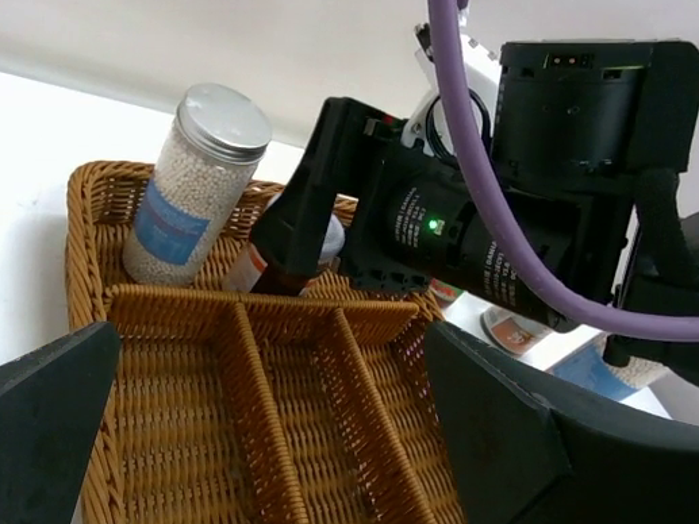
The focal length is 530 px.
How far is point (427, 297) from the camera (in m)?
0.456
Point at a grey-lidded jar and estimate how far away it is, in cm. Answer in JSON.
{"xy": [218, 139], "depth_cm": 29.7}
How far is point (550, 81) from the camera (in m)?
0.193
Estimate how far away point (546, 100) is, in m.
0.196
